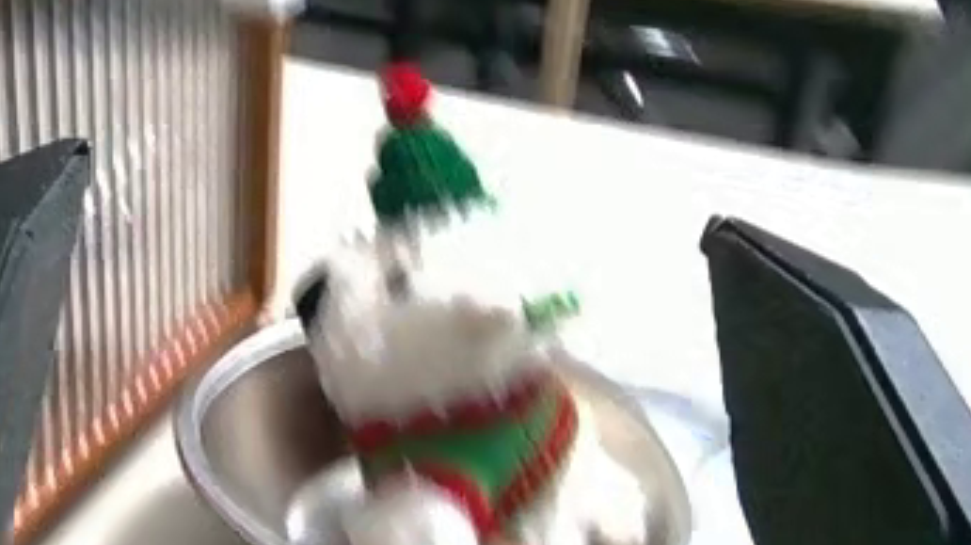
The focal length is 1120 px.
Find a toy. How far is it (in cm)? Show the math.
Position in the image: (495, 504)
Edges: (325, 389), (573, 302)
Size in pixels = sqrt((573 - 325)**2 + (389 - 302)**2) = 263 px
True size ~ 6.9 cm
Distance = focal length * true size / size in pixels = 1120 * 6.9 / 263 = 29.4 cm
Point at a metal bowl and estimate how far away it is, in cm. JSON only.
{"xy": [258, 433], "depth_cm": 34.5}
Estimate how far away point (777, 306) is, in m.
0.10
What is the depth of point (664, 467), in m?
0.32
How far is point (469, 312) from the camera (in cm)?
27.8
